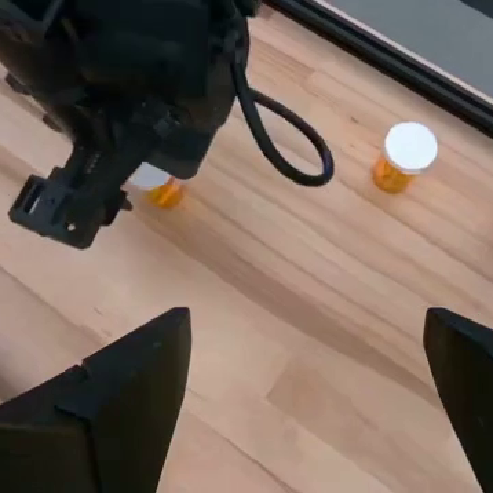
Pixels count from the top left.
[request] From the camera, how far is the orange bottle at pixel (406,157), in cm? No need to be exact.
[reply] 38
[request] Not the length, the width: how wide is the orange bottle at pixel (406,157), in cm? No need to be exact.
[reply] 4
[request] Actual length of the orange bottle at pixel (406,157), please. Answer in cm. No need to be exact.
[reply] 7
